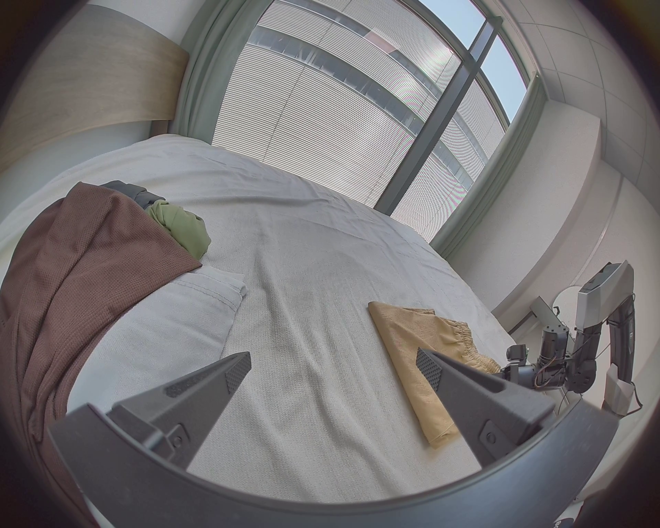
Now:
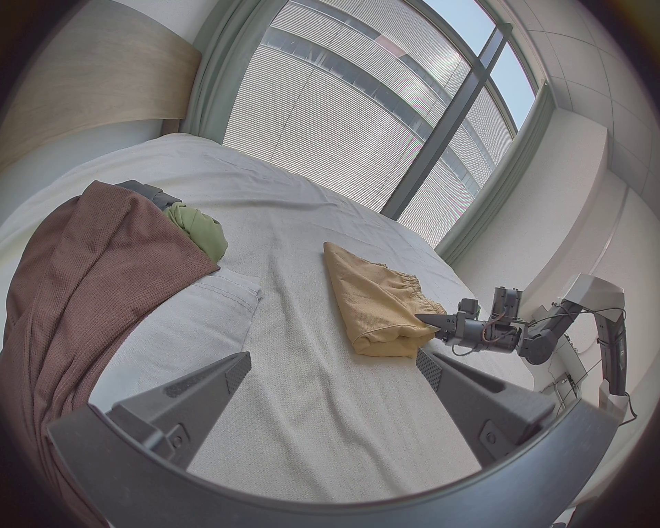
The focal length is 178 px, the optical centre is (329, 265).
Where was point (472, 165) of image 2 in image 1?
[464, 159]
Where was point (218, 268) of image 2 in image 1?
[199, 265]
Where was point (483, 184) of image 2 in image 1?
[476, 177]
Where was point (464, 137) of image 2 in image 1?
[455, 131]
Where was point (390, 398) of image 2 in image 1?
[385, 397]
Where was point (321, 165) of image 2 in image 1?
[312, 162]
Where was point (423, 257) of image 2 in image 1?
[418, 251]
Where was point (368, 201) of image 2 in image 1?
[361, 197]
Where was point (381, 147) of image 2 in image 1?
[372, 142]
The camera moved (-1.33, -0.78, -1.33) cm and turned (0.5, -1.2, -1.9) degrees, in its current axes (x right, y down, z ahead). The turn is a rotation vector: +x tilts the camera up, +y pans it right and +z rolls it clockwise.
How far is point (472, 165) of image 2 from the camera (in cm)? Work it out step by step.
In image 1: (464, 159)
Lens distortion: too large to triangulate
Estimated depth ≈ 120.1 cm
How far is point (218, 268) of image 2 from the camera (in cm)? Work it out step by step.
In image 1: (199, 265)
Lens distortion: too large to triangulate
Estimated depth ≈ 21.2 cm
